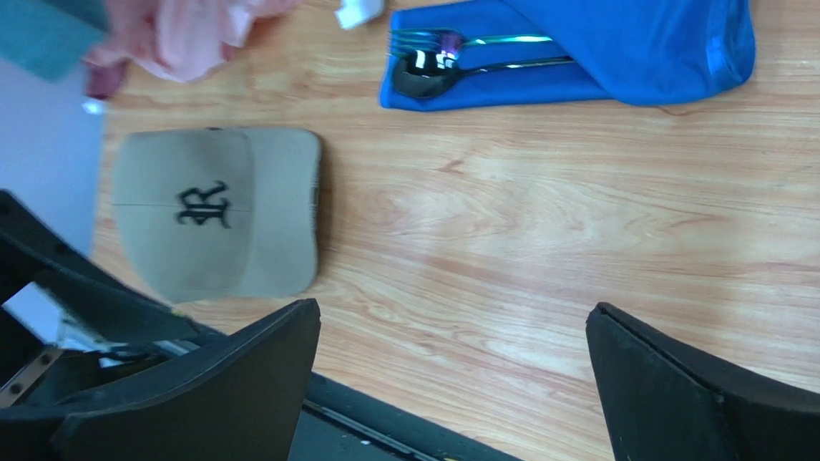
Prompt: how far sideways is the spoon near (421, 77) from the tool tip
Response: Should be 0.9 in to the left.

Prompt: Going 7 in along the direction the fingers point: short of the spoon near (421, 77) still? Reply YES or NO.
Response: YES

Prompt: The tan cap near (215, 225) is how far from the camera?
Response: Around 16.5 in.

Prompt: Tell me whether the tan cap near (215, 225) is left or right of the end effector.
Response: I'm going with left.

